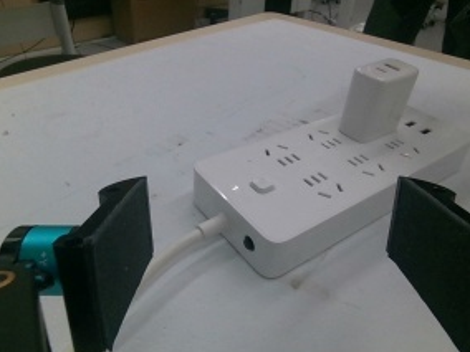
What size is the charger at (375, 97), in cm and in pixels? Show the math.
Real size ≈ 6.2 cm
Edges: (359, 140), (391, 59)
Apparent size = √((391 − 359)² + (140 − 59)²) = 87 px
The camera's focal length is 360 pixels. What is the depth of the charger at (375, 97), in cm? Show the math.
Distance = focal length × real size ÷ apparent size = 360 × 6.2 ÷ 87 = 25.7 cm
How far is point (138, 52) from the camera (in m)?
0.482
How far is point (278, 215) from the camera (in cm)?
20.0
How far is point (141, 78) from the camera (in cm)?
41.3
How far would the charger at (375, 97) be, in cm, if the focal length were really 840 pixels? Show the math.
Distance = focal length × real size ÷ apparent size = 840 × 6.2 ÷ 87 = 59.9 cm
